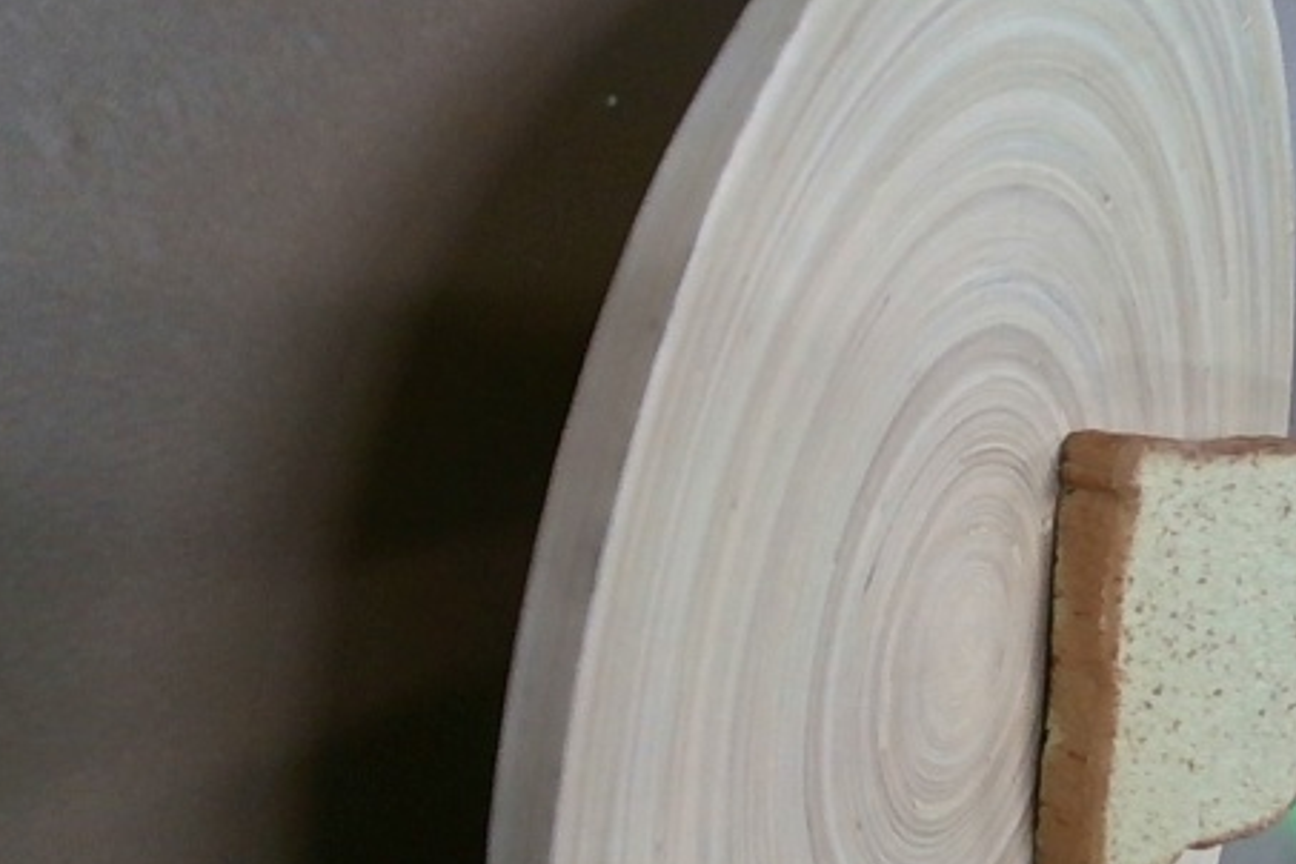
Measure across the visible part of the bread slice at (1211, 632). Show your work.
Physical size: about 10.1 cm
Endpoints: (1197, 844), (1224, 441)
Apparent size = sqrt((1224 - 1197)^2 + (844 - 441)^2) = 404 px
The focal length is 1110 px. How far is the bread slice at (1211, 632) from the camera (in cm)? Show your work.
Depth = focal length * physical size / apparent size = 1110 * 10.1 / 404 = 27.8 cm
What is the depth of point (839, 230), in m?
0.148
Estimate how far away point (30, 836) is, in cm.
10.1
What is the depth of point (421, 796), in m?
0.136
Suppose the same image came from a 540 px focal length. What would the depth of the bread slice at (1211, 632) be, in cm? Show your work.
Depth = focal length * physical size / apparent size = 540 * 10.1 / 404 = 13.5 cm
